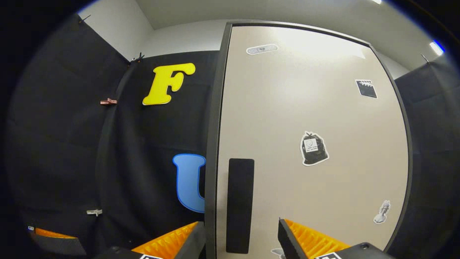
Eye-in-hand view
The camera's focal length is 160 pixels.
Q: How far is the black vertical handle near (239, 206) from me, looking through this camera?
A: Depth: 0.199 meters.
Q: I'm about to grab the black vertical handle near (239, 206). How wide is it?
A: 0.035 meters, roughly.
